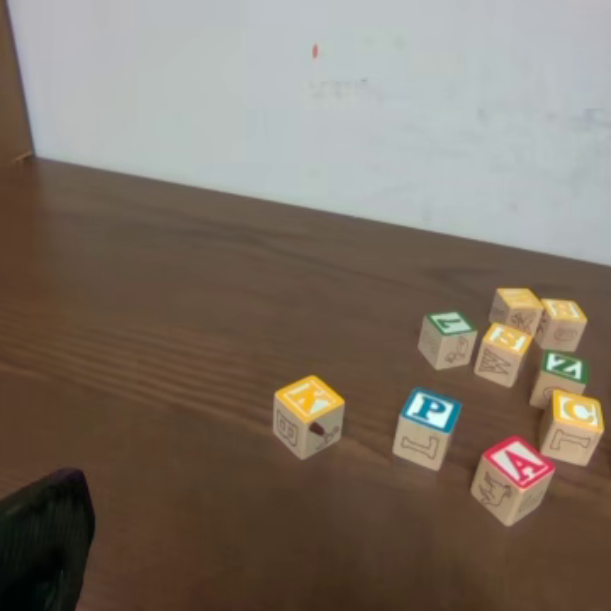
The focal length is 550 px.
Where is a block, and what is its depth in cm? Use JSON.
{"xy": [515, 472], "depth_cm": 28.7}
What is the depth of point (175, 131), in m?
0.63
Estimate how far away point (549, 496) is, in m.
0.32
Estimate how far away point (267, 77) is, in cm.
58.3
